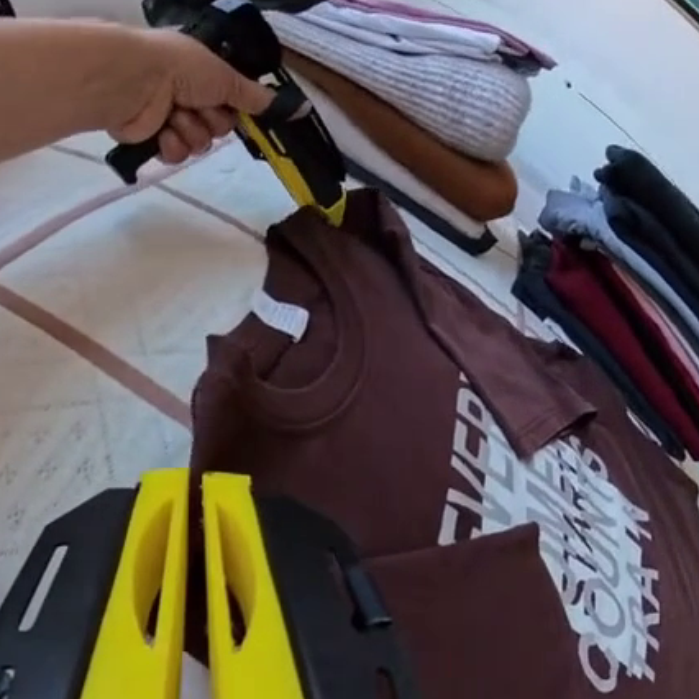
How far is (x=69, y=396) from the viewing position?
243 mm

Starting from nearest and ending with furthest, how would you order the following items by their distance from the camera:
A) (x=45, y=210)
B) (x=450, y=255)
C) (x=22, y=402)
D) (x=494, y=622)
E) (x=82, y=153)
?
(x=22, y=402), (x=494, y=622), (x=45, y=210), (x=82, y=153), (x=450, y=255)

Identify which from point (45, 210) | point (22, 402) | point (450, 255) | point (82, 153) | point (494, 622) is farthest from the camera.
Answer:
point (450, 255)

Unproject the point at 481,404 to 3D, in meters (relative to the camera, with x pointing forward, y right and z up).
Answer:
(0.446, 0.124, -0.045)

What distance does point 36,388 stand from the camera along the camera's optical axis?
23.6cm

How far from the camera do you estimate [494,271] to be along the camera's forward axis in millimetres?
774

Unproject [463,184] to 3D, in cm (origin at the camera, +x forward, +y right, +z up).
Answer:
(69.9, 17.2, 24.5)

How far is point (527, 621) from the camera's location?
0.298 meters

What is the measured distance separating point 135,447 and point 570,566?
0.369m

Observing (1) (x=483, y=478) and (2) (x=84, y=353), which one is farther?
(1) (x=483, y=478)

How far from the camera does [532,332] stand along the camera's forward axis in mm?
686

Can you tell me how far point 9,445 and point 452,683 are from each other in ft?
0.990

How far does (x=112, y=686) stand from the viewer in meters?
0.050

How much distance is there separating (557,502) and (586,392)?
0.800ft

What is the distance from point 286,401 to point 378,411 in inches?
3.07

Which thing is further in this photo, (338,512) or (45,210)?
(45,210)

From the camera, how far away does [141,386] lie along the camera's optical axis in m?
0.270

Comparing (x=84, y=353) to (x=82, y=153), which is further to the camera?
(x=82, y=153)

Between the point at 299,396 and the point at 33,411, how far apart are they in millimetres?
173

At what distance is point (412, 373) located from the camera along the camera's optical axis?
1.361 feet

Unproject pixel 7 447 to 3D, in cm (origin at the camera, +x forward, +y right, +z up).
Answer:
(20.7, -18.7, -4.1)

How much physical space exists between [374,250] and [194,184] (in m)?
0.205

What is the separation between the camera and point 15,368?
23.8 centimetres
